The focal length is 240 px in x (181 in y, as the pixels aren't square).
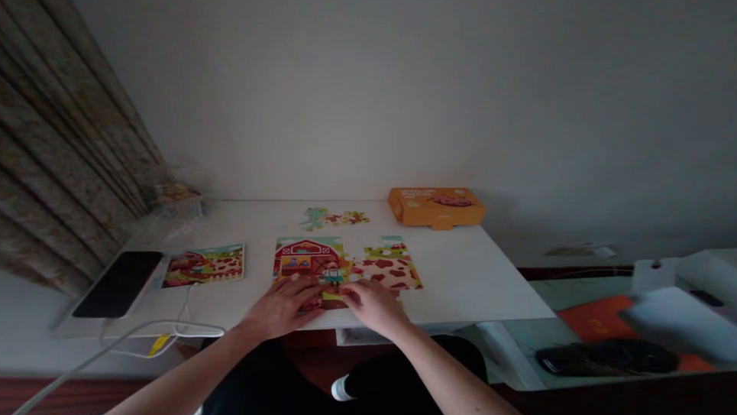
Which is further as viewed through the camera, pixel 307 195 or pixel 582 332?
pixel 582 332

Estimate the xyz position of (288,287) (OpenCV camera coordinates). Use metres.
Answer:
(-0.145, 0.193, 0.397)

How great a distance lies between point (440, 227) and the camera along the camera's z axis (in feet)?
2.197

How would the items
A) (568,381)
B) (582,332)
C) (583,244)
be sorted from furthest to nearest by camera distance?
(583,244), (582,332), (568,381)

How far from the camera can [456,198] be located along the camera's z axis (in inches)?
28.25

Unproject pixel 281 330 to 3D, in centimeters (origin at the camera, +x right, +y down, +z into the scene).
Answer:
(-13.9, 26.3, 33.6)

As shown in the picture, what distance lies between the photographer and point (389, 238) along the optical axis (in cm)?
61.2

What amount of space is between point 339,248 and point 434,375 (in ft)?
1.124

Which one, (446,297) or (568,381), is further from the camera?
(568,381)

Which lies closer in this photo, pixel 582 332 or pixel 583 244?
pixel 582 332

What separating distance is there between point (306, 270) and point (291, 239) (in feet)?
0.397

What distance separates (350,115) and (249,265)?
60.1cm

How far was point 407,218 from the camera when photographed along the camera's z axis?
0.643 metres

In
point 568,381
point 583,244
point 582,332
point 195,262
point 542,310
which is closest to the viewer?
point 195,262

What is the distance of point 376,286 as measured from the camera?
403 millimetres

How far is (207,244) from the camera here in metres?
0.491

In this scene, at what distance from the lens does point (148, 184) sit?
480mm

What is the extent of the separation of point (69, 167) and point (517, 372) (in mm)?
1155

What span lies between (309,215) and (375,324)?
0.402 metres

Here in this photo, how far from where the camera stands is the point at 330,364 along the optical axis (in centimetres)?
85.9

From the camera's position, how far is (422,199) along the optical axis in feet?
2.264

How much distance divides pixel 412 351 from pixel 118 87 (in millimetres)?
754

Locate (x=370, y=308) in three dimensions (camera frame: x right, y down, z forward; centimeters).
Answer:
(0.4, 21.8, 36.9)
